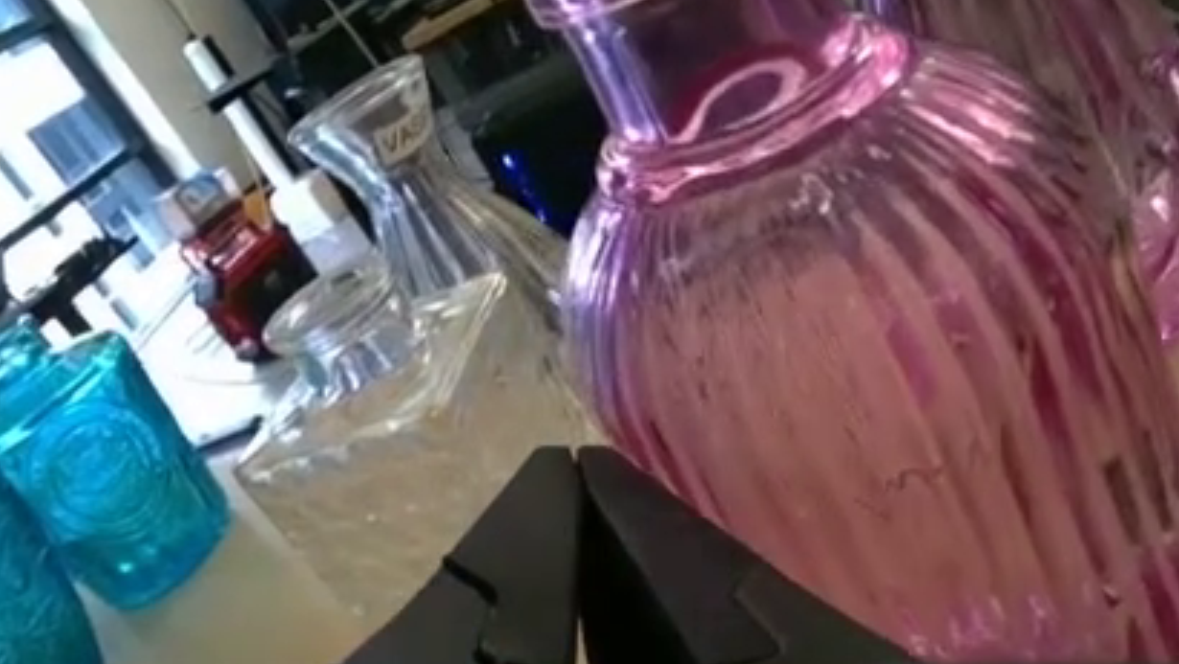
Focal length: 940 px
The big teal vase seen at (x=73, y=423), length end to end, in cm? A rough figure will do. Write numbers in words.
Ten centimetres.

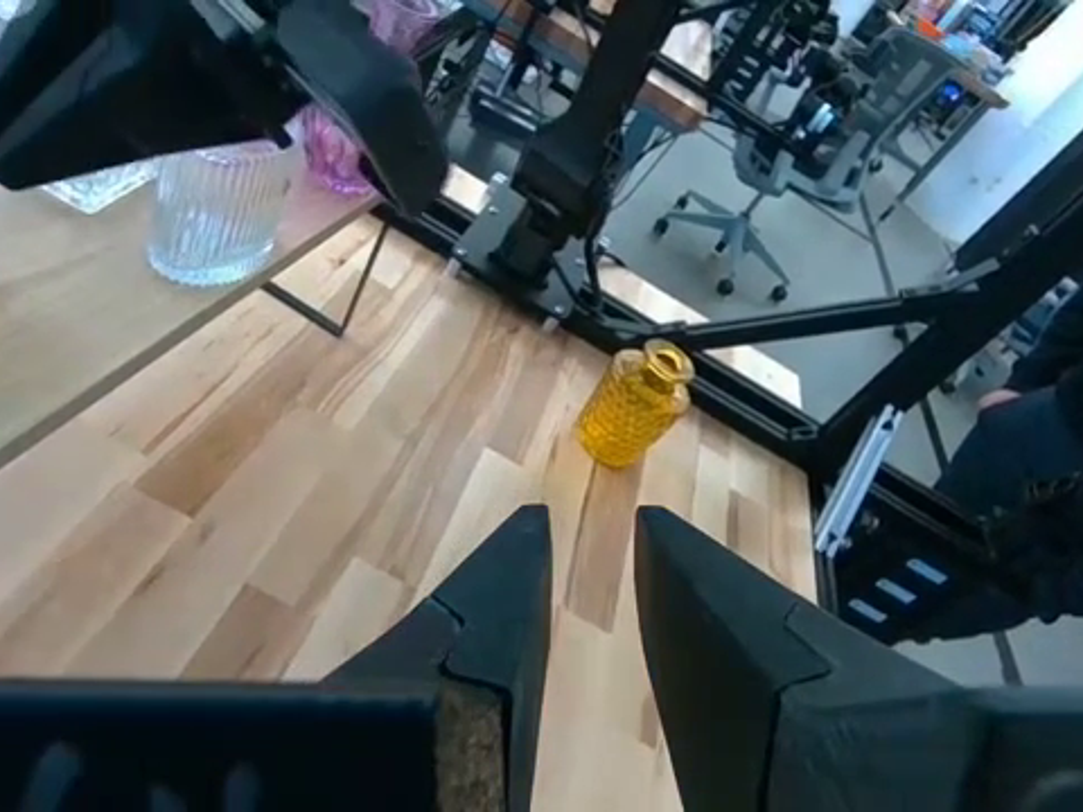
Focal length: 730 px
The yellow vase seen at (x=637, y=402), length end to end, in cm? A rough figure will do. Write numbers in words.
Eleven centimetres.

